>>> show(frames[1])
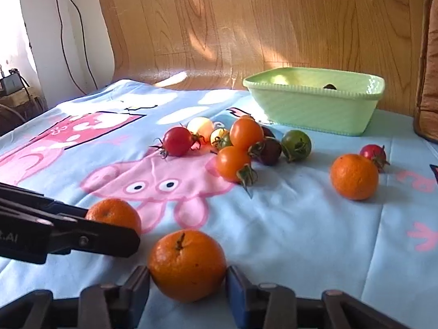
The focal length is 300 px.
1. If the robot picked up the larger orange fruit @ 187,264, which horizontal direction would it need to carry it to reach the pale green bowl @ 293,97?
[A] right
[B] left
A
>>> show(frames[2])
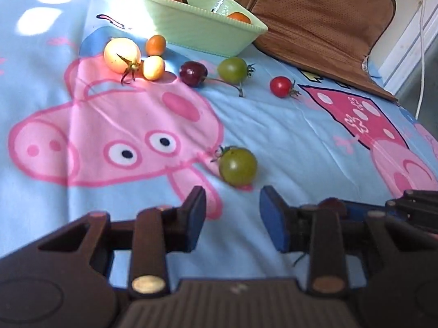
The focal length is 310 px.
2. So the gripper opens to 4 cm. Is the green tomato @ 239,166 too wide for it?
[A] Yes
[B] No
B
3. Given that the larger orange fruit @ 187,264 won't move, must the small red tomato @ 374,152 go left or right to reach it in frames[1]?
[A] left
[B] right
A
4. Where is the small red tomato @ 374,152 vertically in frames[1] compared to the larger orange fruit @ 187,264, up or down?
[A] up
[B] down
A
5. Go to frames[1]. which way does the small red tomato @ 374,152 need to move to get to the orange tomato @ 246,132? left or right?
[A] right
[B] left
B
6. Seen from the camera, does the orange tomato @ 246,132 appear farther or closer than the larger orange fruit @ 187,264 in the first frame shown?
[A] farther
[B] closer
A
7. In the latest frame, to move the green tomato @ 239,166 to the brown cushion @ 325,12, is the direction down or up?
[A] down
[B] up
B
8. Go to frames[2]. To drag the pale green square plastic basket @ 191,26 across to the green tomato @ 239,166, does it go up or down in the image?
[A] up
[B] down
B
